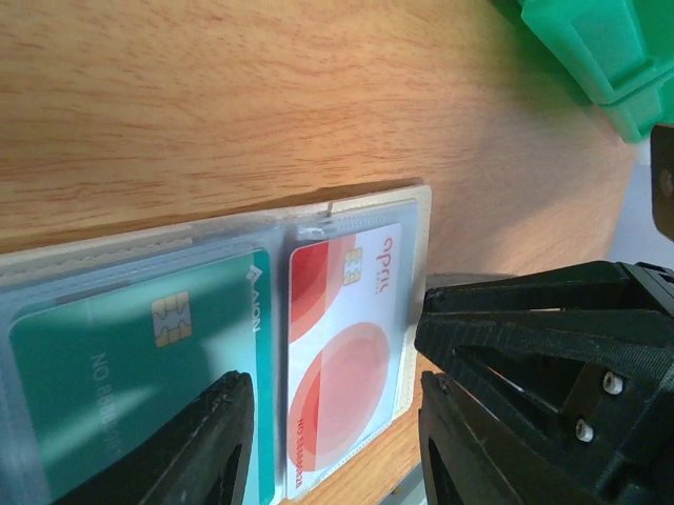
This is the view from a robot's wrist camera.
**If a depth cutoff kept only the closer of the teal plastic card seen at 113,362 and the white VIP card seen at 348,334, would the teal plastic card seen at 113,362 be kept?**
yes

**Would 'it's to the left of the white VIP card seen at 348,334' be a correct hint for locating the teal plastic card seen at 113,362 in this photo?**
yes

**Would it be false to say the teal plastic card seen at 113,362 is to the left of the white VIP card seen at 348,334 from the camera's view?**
no

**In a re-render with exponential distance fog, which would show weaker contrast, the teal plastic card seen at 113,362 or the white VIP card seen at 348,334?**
the white VIP card

